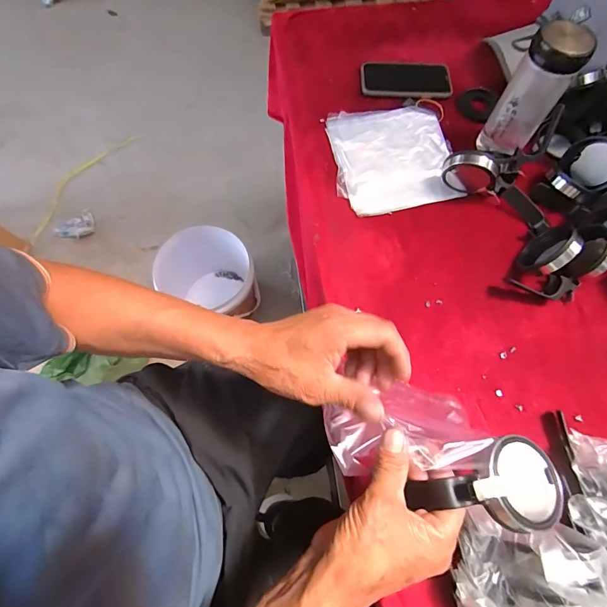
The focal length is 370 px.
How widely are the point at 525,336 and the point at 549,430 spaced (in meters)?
0.11

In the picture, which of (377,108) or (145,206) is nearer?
(377,108)

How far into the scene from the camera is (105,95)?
1611 millimetres

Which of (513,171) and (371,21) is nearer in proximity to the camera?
(513,171)

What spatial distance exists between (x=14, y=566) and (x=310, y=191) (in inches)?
18.87

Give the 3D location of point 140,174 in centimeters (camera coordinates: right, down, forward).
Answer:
(-69.2, -54.7, 158.7)

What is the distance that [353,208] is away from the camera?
521mm

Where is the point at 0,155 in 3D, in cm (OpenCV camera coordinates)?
(-126.0, -61.6, 155.8)

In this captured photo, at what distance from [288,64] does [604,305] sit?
614 millimetres

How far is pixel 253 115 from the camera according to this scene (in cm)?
162.6

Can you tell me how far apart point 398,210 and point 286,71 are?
0.34 m

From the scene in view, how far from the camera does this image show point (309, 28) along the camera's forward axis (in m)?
0.67

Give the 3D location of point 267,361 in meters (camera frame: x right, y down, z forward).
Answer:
(-0.031, 0.049, 0.316)

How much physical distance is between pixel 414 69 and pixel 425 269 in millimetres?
371

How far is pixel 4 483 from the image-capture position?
21.1cm

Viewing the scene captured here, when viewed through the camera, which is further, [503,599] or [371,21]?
[371,21]

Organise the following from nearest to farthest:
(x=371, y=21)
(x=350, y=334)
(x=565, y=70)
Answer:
(x=350, y=334) → (x=565, y=70) → (x=371, y=21)

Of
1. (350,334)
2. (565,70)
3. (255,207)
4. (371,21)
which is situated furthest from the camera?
(255,207)

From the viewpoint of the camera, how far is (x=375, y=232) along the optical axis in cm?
51.0

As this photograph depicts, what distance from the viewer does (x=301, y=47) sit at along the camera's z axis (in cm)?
65.6

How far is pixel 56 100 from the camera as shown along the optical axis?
1590 mm

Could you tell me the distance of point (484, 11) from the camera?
0.69m

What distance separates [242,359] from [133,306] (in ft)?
0.41
